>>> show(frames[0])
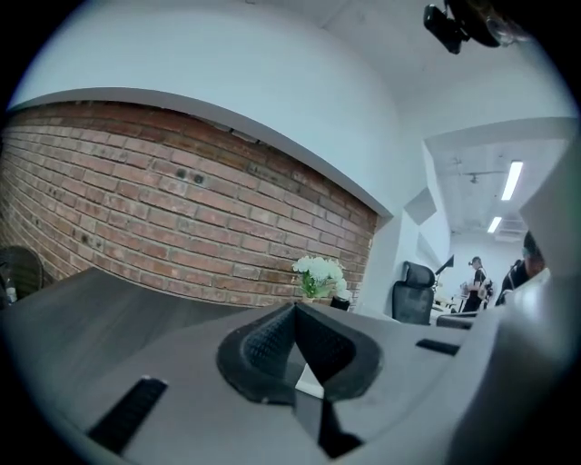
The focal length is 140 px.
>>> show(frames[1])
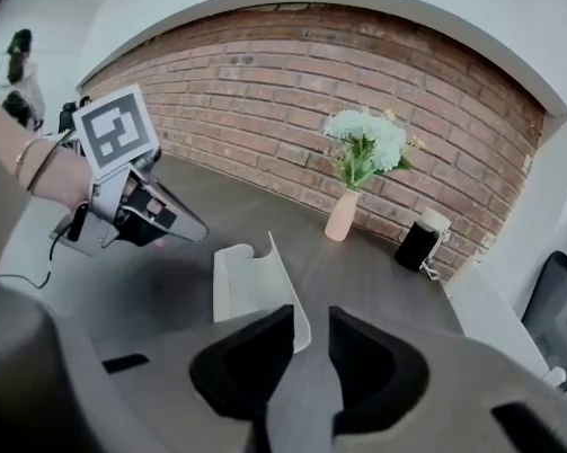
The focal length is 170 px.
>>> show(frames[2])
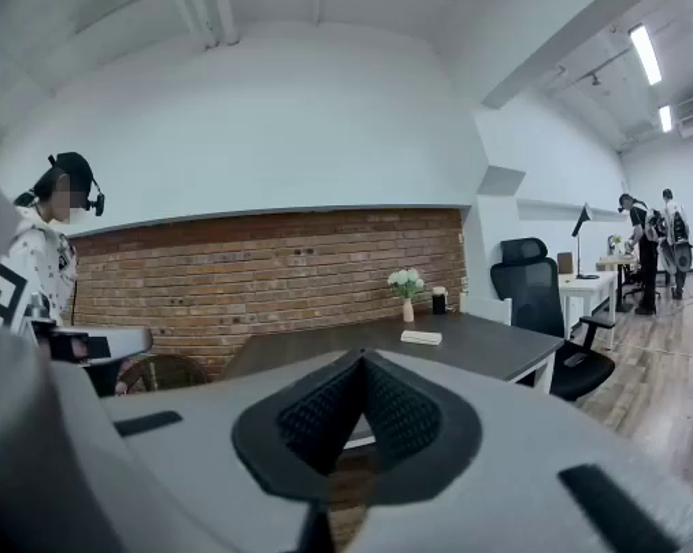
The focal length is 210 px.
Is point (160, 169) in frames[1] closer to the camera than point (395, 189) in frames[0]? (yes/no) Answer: Yes.
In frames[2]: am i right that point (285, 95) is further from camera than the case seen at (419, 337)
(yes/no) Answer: Yes.
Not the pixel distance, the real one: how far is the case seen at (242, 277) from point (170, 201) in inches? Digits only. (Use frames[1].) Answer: 5.3
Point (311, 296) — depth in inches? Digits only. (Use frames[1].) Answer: 9.3
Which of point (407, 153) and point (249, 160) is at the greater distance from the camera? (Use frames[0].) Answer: point (407, 153)
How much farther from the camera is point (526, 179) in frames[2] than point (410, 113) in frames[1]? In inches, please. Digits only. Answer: 35.3
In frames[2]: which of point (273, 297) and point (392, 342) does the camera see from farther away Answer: point (273, 297)
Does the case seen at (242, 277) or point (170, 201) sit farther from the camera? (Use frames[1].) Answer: case seen at (242, 277)
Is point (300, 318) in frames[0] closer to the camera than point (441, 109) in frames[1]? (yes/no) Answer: Yes.
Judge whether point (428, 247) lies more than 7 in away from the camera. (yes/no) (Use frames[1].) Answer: Yes.
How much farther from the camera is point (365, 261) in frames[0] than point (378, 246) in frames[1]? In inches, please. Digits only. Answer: 17.2
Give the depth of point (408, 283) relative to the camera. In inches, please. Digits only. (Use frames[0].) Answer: 26.9
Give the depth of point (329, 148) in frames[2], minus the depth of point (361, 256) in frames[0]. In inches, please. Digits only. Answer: 6.4
